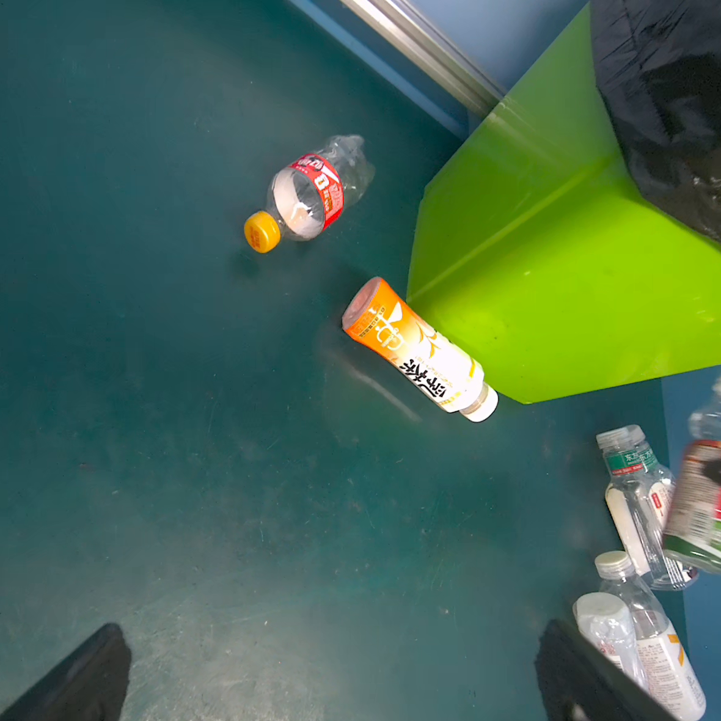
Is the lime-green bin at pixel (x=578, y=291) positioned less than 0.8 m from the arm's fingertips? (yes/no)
yes

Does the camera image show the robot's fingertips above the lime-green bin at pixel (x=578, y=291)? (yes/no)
no

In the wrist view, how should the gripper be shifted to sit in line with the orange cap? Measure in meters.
0.056 m left; 0.051 m up

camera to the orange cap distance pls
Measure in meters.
roughly 0.347 m

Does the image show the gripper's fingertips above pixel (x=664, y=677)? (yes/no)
yes

